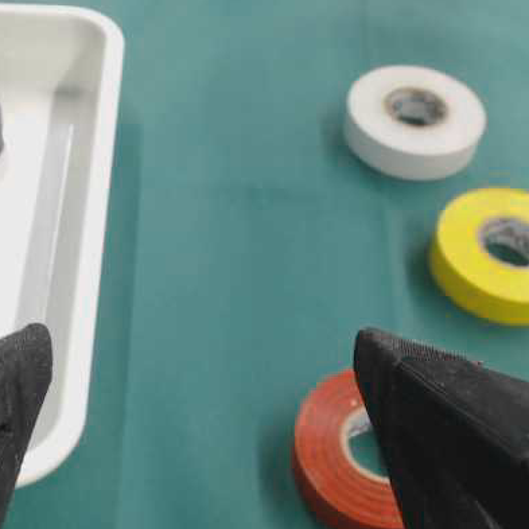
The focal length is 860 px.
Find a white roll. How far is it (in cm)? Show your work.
Location: (416, 121)
Edge pixels: (345, 123), (485, 123)
Apparent size = 485 - 345 = 140 px
Physical size ≈ 7.6 cm
Distance from the camera = focal length * physical size / apparent size = 860 * 7.6 / 140 = 46.7 cm
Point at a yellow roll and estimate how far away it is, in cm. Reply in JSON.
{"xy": [509, 256], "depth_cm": 43.2}
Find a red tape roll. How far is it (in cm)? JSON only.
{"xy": [350, 498], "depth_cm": 33.0}
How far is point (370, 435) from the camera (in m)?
0.366
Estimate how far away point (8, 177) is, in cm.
44.7
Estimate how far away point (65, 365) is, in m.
0.336
